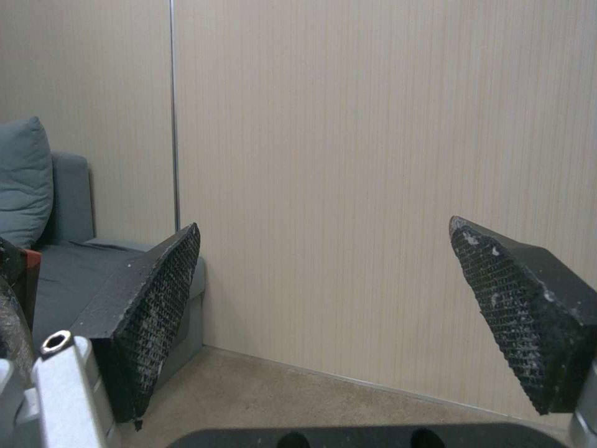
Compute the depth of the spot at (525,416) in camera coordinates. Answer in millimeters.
791

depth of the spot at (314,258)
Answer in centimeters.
92.8

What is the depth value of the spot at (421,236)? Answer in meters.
0.818

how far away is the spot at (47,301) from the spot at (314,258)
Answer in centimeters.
66.7

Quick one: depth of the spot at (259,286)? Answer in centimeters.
100.5

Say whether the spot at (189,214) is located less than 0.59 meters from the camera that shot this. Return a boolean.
false

